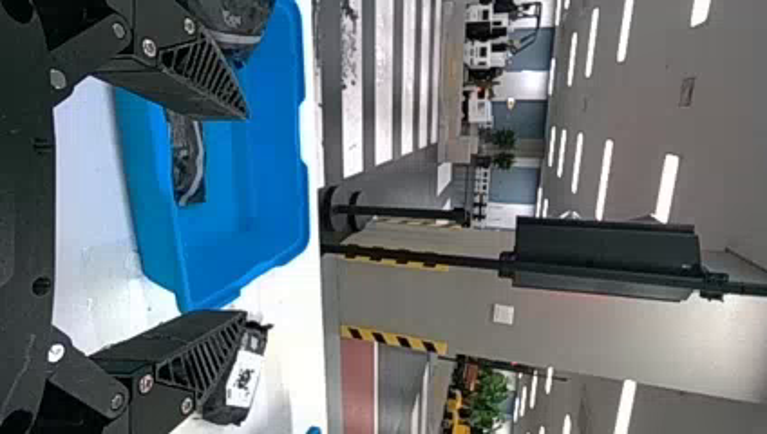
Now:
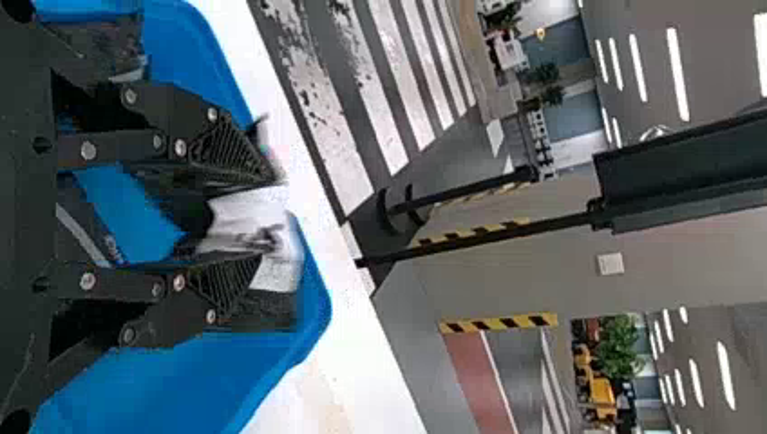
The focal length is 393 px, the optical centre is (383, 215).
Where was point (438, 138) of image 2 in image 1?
[394, 160]
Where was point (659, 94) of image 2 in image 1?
[586, 191]
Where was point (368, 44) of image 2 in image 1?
[362, 53]
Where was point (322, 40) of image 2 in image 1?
[326, 35]
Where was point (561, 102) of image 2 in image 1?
[509, 168]
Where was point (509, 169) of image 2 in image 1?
[447, 207]
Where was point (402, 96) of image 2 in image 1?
[376, 111]
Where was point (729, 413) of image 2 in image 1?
out of view
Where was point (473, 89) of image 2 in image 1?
[438, 129]
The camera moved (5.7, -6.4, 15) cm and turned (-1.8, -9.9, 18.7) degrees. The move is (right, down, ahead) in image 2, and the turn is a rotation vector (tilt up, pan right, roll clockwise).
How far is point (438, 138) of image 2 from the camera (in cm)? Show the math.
In image 1: (394, 160)
Lens distortion: small
Corrected for the turn = (394, 160) rotated by (1.8, 9.9, -18.7) degrees = (441, 135)
Shift in x = 441 - 438 = 3 px, too small to triangulate
Depth ~ 392.0 cm
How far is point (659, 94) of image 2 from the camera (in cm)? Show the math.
In image 1: (586, 191)
Lens distortion: small
Corrected for the turn = (586, 191) rotated by (1.8, 9.9, -18.7) degrees = (658, 92)
Shift in y = 92 - 94 = -2 px, too small to triangulate
Depth ~ 631.8 cm
